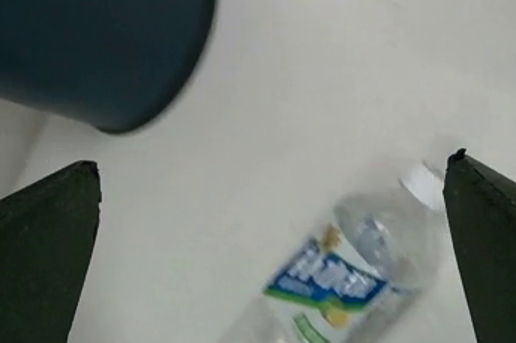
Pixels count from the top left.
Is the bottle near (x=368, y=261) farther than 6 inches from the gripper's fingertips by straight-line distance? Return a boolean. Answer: True
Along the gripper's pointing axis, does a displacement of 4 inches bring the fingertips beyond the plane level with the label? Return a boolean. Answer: True
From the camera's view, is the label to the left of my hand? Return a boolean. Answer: False
